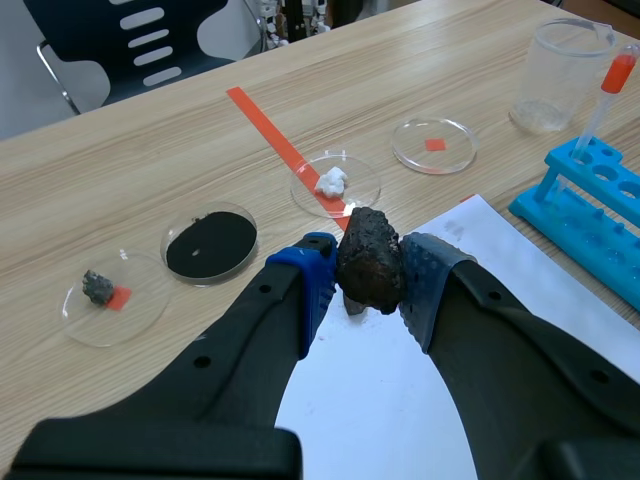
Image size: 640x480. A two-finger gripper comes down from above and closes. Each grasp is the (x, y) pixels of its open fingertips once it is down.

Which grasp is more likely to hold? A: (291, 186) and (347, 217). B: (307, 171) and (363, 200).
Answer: B

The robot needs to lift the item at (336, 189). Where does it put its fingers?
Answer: [[314, 177], [354, 194]]

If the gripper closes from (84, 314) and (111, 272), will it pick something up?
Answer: Yes

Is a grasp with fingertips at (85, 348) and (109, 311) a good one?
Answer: No

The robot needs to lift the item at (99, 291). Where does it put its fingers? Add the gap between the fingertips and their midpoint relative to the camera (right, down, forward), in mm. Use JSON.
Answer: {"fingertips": [[79, 309], [122, 276]], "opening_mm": 41, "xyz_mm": [-187, 38, 330]}

